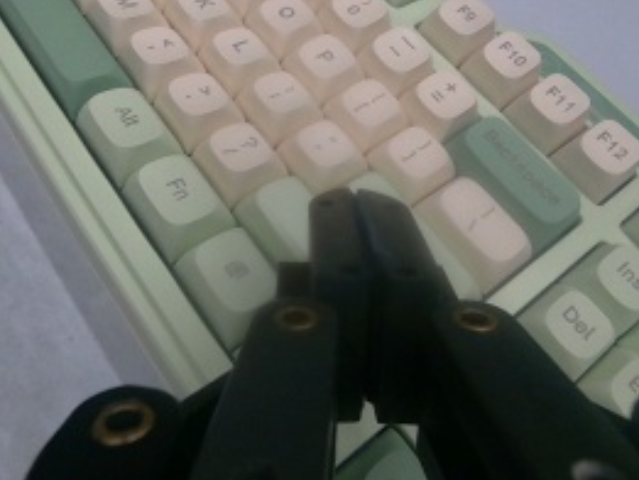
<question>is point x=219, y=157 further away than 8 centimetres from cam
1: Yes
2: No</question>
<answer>1</answer>
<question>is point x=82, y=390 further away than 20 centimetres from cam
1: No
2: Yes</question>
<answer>1</answer>
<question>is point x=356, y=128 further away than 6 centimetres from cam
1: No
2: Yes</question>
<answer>2</answer>
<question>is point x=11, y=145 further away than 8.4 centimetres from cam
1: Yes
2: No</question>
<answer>1</answer>
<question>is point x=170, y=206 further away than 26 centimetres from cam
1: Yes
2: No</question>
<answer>2</answer>
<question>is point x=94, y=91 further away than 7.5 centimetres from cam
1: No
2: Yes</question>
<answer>2</answer>
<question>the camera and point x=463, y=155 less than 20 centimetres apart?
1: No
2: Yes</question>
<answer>2</answer>
